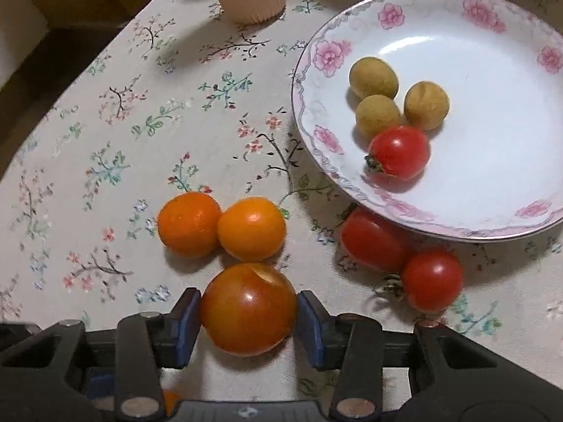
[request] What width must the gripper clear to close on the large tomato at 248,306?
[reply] 0.035 m
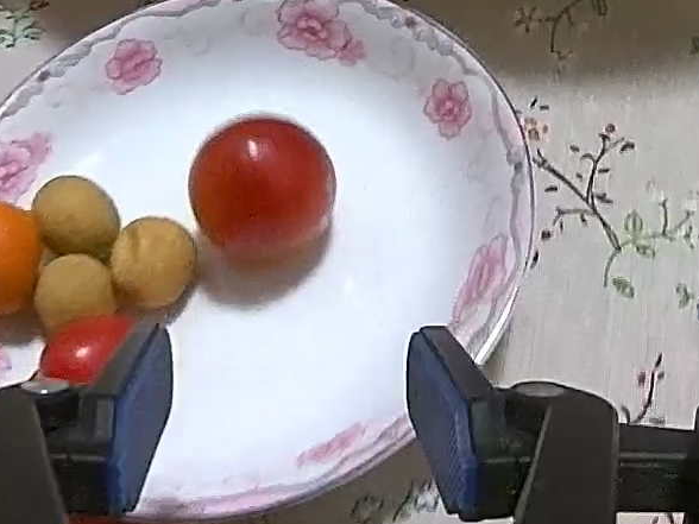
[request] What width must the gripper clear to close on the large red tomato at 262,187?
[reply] 0.041 m
